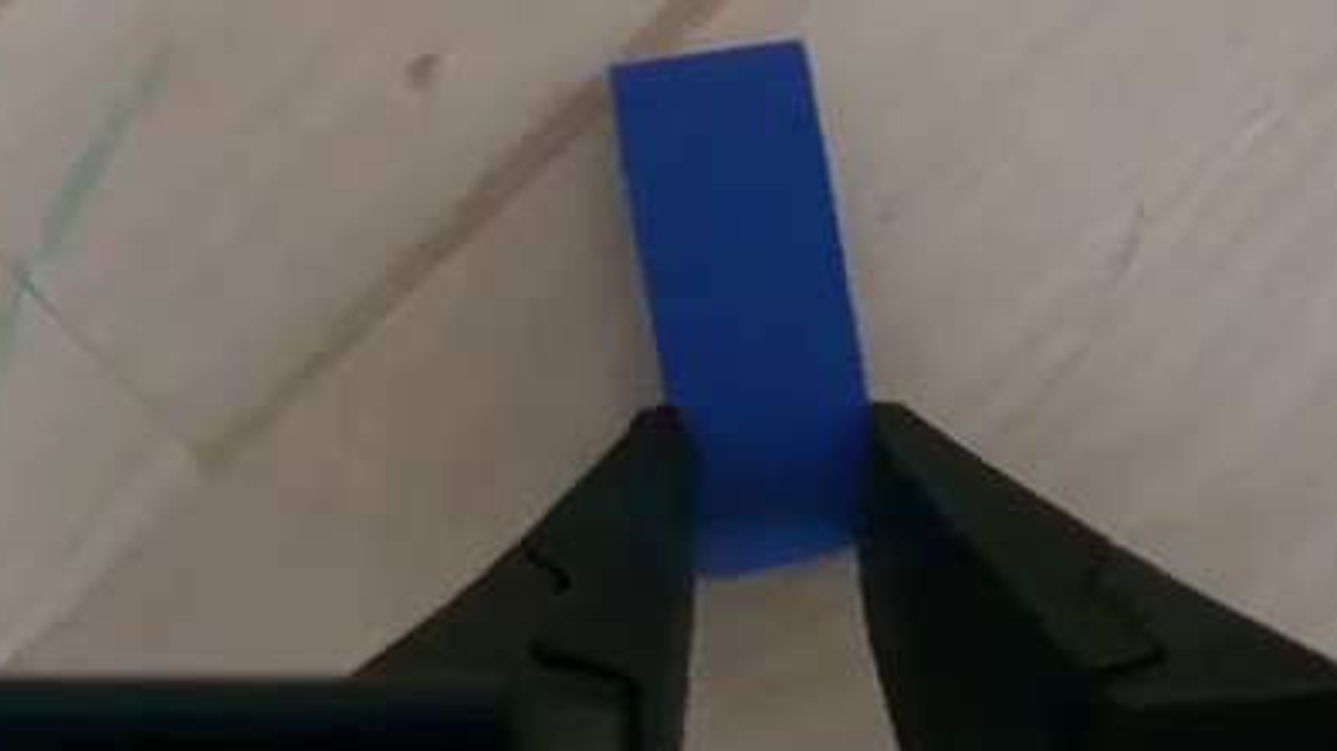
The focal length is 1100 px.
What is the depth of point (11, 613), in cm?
9.2
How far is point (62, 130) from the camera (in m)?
0.092
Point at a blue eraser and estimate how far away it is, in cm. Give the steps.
Pixel: (739, 275)
Edge pixels: (703, 55), (797, 564)
Span in the image = sqrt((797 - 703)^2 + (564 - 55)^2) = 518 px
Actual span ≈ 4.5 cm
Depth = focal length * actual span / span in the image = 1100 * 4.5 / 518 = 9.6 cm
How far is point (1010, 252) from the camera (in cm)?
9.8
